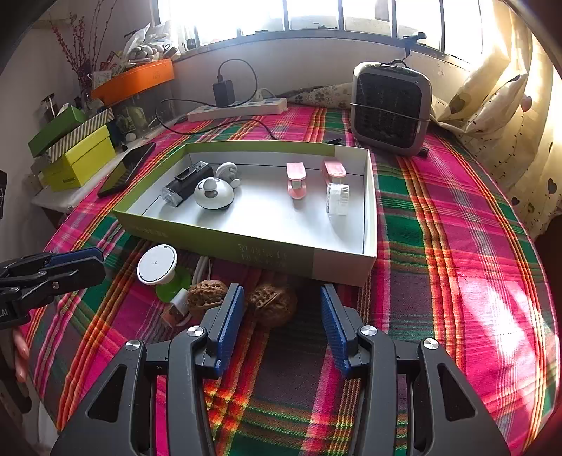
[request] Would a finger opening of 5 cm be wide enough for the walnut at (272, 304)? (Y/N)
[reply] Y
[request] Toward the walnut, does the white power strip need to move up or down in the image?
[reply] down
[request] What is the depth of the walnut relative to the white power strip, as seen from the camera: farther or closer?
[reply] closer
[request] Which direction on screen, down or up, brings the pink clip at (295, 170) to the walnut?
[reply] down
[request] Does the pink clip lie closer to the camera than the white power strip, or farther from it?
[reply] closer
